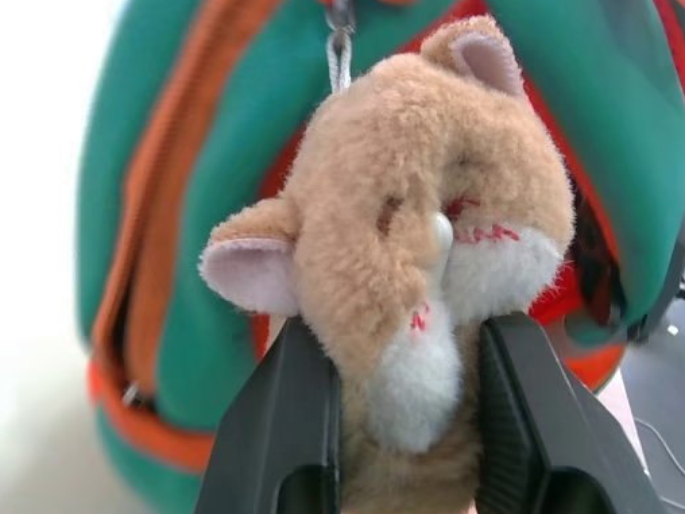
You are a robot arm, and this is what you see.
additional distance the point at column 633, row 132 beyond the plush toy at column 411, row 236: 2 inches
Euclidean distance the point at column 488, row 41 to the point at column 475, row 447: 2 inches
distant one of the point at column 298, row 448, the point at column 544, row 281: The point at column 544, row 281
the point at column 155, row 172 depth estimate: 4 inches
